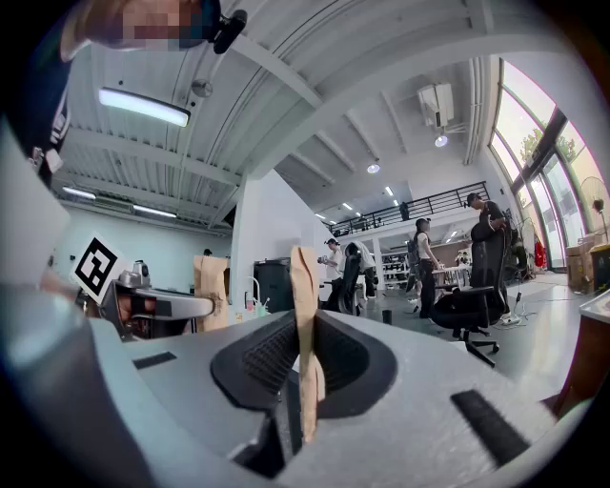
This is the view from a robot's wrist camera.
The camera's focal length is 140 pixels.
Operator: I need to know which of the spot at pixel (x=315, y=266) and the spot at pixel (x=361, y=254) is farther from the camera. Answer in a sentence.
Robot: Between the spot at pixel (x=315, y=266) and the spot at pixel (x=361, y=254), the greater distance from the camera belongs to the spot at pixel (x=361, y=254).
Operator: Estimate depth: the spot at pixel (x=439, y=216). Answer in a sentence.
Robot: Measured from the camera, the spot at pixel (x=439, y=216) is 3.97 m away.
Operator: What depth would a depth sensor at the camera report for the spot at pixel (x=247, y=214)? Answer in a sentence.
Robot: From the lens, the spot at pixel (x=247, y=214) is about 1.95 m away.
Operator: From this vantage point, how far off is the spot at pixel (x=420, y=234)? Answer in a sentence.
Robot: Along the camera's viewing axis, the spot at pixel (x=420, y=234) is 2.02 m out.
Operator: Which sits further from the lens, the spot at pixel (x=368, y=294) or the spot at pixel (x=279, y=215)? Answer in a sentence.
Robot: Of the pair the spot at pixel (x=279, y=215) and the spot at pixel (x=368, y=294), the one farther out is the spot at pixel (x=368, y=294).
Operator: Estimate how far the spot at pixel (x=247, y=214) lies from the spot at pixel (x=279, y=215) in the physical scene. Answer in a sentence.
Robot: A straight line from the spot at pixel (x=279, y=215) to the spot at pixel (x=247, y=214) would be 1.47 m long.
